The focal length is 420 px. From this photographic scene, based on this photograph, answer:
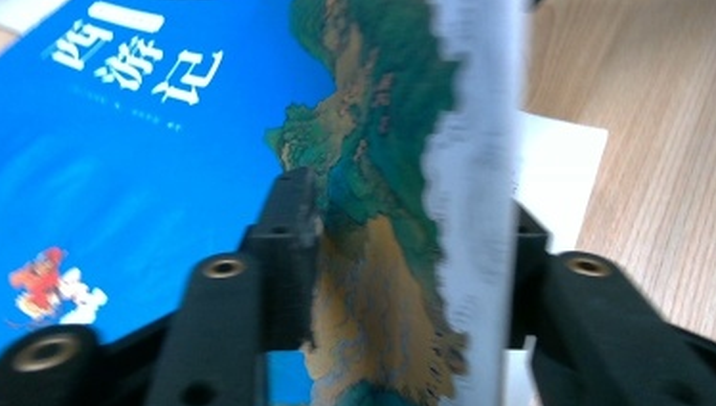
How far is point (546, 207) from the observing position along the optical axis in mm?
152

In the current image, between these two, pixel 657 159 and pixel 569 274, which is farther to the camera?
pixel 657 159

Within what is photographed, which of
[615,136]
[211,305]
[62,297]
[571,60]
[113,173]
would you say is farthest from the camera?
[571,60]

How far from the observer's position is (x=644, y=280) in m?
0.135

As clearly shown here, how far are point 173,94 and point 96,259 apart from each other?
6.7 cm

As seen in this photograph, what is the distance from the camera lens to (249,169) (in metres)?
0.137

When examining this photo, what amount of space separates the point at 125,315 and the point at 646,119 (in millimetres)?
198

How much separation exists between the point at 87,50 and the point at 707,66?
262mm

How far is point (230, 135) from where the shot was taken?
0.145 metres

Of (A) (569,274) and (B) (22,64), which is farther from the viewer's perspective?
(B) (22,64)

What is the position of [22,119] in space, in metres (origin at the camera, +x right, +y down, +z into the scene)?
(-0.131, -0.032, 0.159)

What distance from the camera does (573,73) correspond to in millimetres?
184

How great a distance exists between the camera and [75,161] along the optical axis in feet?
0.480

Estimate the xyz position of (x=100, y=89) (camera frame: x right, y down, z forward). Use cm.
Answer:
(-10.2, -4.5, 16.3)

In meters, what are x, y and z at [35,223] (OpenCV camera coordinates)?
(-0.107, 0.007, 0.135)

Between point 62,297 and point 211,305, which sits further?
point 62,297

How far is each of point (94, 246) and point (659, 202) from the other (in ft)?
0.628

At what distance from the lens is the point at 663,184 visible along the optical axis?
0.152 m

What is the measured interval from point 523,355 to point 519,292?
0.197ft

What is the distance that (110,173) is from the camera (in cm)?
14.2

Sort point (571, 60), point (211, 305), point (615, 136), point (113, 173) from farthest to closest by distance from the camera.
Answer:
point (571, 60)
point (615, 136)
point (113, 173)
point (211, 305)

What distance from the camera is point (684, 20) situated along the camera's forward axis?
0.192 metres

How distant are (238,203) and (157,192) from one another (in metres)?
0.031
